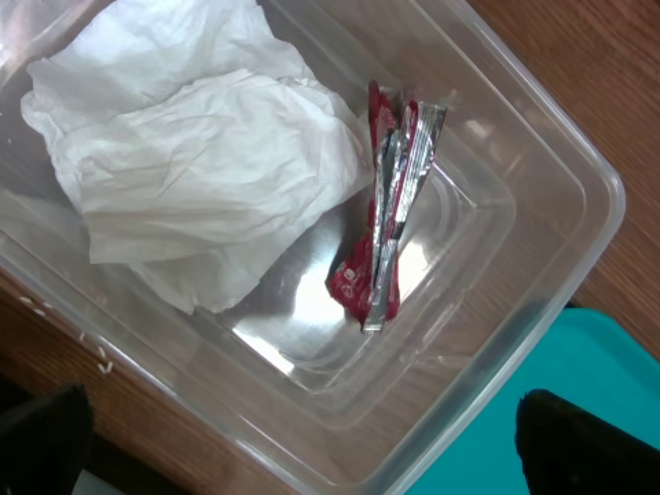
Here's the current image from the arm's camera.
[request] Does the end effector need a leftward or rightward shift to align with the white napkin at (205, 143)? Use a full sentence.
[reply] To reach the white napkin, the hand has to go left.
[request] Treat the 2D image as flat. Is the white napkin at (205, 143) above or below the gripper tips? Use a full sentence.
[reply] In the 2D image, the white napkin at (205, 143) is above the gripper tips.
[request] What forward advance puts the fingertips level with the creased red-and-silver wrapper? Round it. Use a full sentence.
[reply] Depth-wise, along the approach, the creased red-and-silver wrapper lies in front of the fingers by 5 inches.
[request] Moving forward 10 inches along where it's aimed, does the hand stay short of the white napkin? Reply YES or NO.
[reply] NO
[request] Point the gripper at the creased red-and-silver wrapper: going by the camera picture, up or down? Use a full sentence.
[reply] In the camera picture, the vertical way to aim at the creased red-and-silver wrapper is up.
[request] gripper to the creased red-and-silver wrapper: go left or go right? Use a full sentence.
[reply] In the photo, the creased red-and-silver wrapper is found to the right of the gripper.
